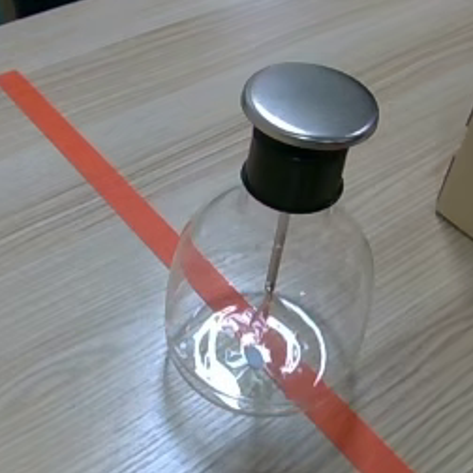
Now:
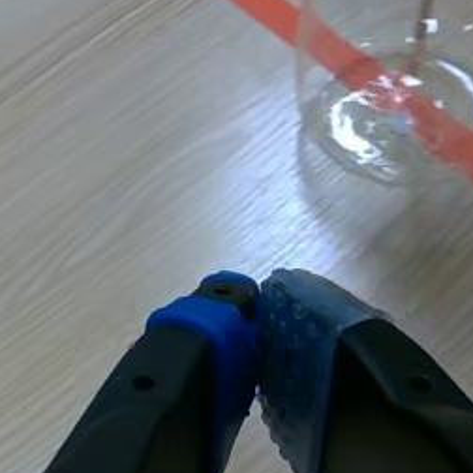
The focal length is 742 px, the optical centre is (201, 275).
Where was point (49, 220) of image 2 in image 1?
out of view
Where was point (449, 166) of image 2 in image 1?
[287, 401]
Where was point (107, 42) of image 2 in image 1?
[14, 245]
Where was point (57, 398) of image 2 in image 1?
out of view
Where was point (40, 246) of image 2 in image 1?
out of view
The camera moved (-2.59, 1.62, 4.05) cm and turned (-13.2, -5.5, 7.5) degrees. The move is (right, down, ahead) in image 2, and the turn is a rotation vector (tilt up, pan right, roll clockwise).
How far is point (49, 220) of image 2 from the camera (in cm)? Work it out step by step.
In image 1: out of view, so can't triangulate
Depth by eye ≈ 32.7 cm
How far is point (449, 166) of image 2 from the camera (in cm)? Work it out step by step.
In image 1: (287, 401)
Lens distortion: small
Without the rotation = (287, 401) rotated by (13.2, 5.5, -7.5) degrees = (364, 213)
Shift in x = 364 − 449 = -85 px
Pixels from centre = 364 − 201 = 163 px
Depth = (focal length × move right − pixels from centre × move ahead) ÷ shift = (742 × (-2.59) − 163 × 4.05) ÷ (-85) = (-1921.78 − 660.15) ÷ (-85) = -2581.93 ÷ (-85) = 30.4 cm
